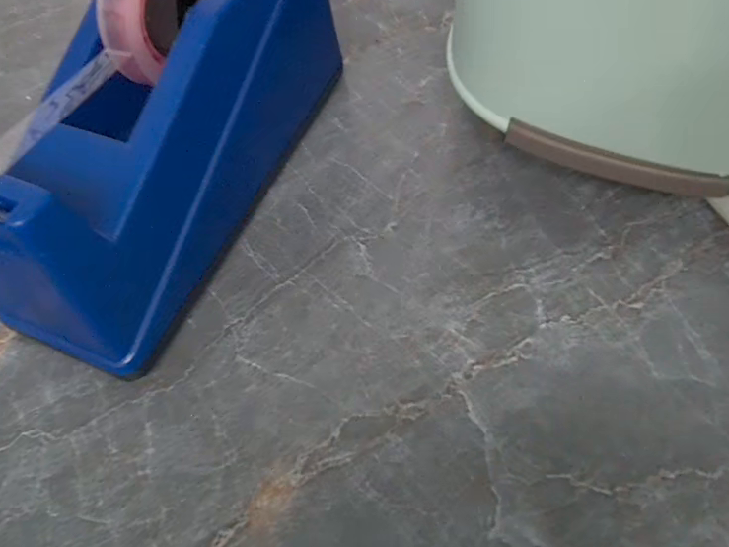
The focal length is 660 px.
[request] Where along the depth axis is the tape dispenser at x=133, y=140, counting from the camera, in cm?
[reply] 20.0 centimeters
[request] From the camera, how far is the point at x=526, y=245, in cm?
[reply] 22.4 centimeters
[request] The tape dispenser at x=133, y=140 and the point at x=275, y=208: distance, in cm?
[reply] 6.2 centimeters
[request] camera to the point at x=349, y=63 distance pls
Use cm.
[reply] 28.9 centimeters
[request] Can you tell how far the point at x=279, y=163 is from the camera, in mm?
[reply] 253 millimeters
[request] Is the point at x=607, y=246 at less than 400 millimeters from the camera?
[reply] yes
